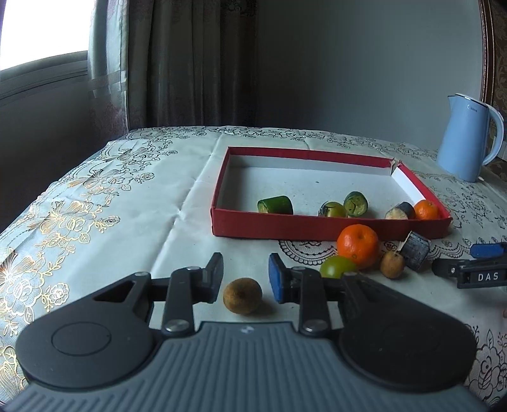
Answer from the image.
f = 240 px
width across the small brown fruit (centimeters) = 3
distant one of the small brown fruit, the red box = red box
